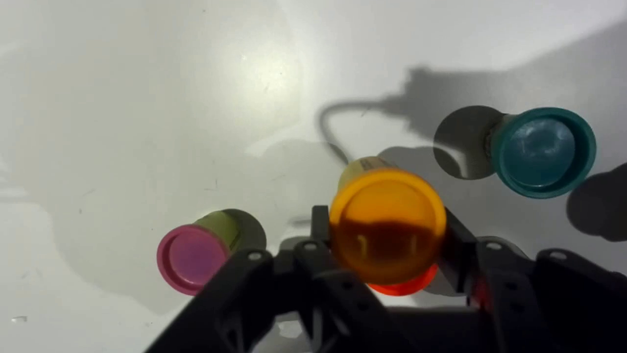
[request] how wide is the orange-yellow lid at pixel column 386, row 214, more than 7.6 cm? (Y/N)
[reply] N
[request] Identify the one closer to the camera: the teal cup at pixel column 541, row 142 or the orange-yellow lid at pixel column 386, row 214. Answer in a sentence.
[reply] When the teal cup at pixel column 541, row 142 and the orange-yellow lid at pixel column 386, row 214 are compared by distance to the camera, the closer is the orange-yellow lid.
